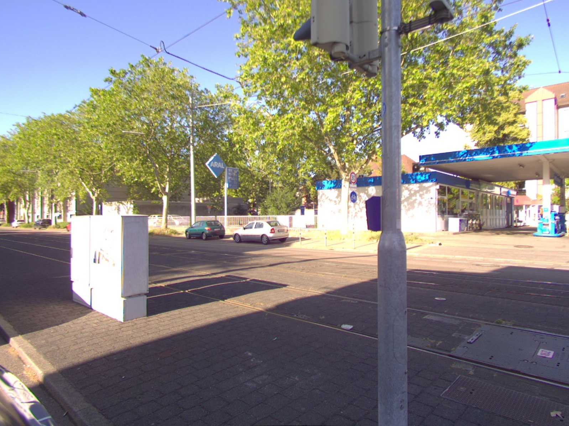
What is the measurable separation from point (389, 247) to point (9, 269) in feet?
48.4

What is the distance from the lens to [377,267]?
9.72m

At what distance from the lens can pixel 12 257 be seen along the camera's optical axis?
13.7 metres

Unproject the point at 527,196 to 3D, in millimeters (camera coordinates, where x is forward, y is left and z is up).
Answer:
(47858, -33654, 2215)

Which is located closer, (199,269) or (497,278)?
(497,278)

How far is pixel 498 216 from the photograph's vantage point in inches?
1365

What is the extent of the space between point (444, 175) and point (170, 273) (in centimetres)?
2002

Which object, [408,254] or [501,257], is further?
[408,254]

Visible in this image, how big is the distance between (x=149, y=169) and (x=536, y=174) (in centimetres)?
3555

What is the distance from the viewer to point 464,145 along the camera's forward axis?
51470mm

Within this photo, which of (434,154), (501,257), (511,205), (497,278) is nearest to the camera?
(497,278)

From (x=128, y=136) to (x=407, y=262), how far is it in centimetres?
2660

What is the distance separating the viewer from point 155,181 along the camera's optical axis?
3843 centimetres

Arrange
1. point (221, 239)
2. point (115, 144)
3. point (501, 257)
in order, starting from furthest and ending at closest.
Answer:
point (115, 144) → point (221, 239) → point (501, 257)

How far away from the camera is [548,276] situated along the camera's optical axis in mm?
7925

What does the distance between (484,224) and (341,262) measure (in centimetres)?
2027

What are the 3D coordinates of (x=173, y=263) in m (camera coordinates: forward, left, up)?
(10.81, 3.34, -1.49)

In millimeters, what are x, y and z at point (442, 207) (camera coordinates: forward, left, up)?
(23285, -10557, 330)

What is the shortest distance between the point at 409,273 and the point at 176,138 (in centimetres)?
3400

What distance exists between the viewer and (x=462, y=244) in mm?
17373

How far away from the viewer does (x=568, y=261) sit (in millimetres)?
11638

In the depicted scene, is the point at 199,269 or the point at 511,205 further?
the point at 511,205

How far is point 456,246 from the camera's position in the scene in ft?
55.8
